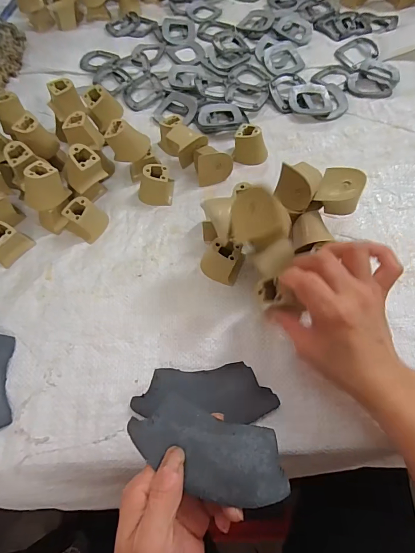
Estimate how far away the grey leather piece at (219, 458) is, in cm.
23.8
